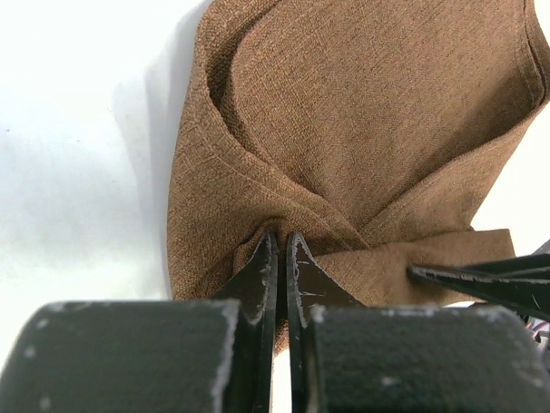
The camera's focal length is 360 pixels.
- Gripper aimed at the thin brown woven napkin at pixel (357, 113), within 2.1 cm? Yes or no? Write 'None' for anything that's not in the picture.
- no
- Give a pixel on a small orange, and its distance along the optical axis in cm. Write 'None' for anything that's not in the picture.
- None
